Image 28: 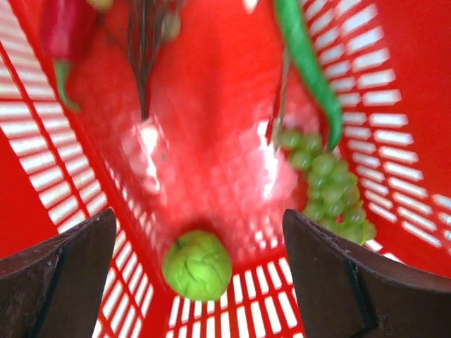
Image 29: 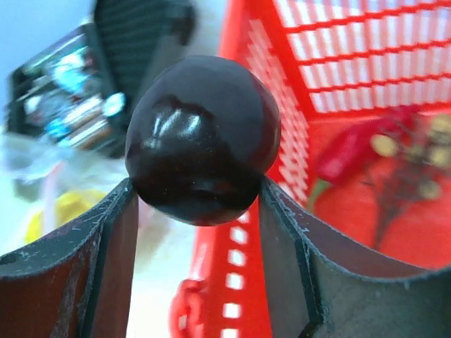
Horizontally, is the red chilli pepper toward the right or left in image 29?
right
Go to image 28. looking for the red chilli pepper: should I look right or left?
left
